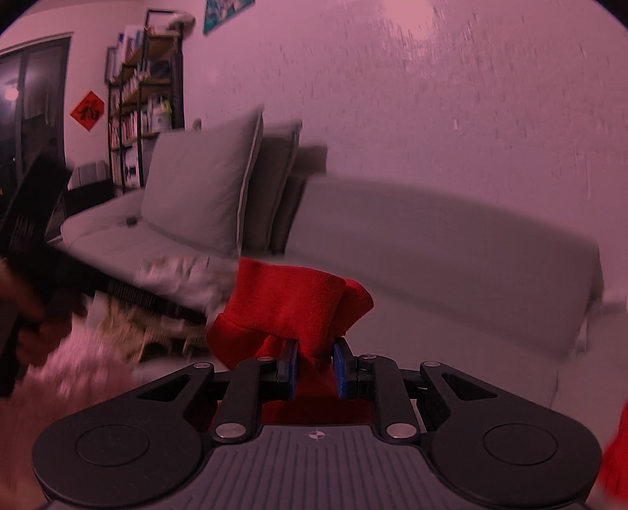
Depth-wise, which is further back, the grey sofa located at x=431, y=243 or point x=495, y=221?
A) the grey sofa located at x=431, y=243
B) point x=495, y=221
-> A) the grey sofa located at x=431, y=243
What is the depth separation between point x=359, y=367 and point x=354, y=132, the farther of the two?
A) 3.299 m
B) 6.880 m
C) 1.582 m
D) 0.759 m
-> D) 0.759 m
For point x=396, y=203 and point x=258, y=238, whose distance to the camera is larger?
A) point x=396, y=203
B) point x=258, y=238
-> B) point x=258, y=238
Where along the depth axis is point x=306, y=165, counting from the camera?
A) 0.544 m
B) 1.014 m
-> B) 1.014 m
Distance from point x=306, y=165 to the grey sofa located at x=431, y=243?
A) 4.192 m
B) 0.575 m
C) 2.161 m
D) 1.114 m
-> B) 0.575 m
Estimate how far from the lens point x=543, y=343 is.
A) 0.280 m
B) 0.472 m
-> B) 0.472 m
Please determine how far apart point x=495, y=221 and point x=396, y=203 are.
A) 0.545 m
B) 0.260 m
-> B) 0.260 m
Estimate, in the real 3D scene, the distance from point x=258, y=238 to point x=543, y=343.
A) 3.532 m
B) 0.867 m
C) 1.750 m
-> B) 0.867 m
